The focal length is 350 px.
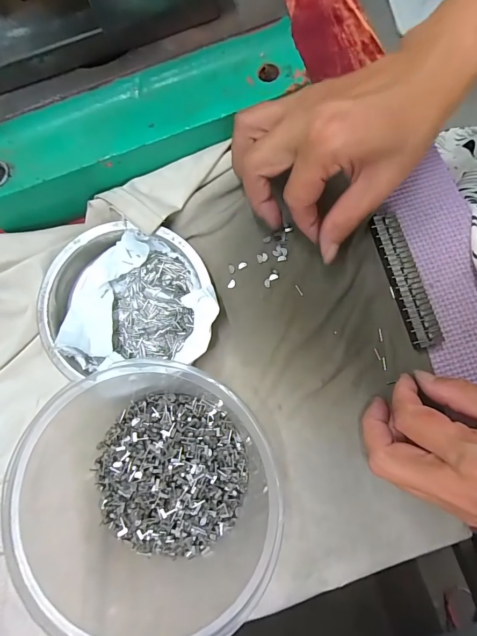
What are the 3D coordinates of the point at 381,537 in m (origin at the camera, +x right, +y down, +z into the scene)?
(0.095, 0.146, 0.235)

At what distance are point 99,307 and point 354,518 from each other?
0.763 feet

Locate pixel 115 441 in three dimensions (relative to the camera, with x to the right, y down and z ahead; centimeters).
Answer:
(-8.4, 8.4, 24.1)

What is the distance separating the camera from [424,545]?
235mm

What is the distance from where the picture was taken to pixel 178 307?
0.270 metres

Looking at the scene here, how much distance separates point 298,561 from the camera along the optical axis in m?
0.230

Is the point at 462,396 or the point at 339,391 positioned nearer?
the point at 462,396

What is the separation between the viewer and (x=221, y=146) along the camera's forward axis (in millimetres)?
262

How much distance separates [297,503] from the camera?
0.234 metres

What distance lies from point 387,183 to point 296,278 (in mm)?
86

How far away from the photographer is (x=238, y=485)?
0.783ft

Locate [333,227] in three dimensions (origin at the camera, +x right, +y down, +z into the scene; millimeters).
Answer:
(60, -57, 225)

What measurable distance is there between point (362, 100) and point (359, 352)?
6.05 inches

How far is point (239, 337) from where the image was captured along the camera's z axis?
25.7cm

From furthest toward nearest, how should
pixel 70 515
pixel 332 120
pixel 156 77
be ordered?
pixel 156 77 > pixel 70 515 > pixel 332 120

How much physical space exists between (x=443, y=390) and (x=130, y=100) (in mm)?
280

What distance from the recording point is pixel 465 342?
9.81 inches

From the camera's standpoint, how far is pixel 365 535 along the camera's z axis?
23.5 cm

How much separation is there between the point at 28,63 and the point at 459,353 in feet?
1.143

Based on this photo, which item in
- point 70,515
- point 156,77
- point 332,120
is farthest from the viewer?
point 156,77

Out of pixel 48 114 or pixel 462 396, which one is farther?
pixel 48 114

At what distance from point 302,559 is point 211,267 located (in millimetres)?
208

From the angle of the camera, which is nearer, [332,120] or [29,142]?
[332,120]
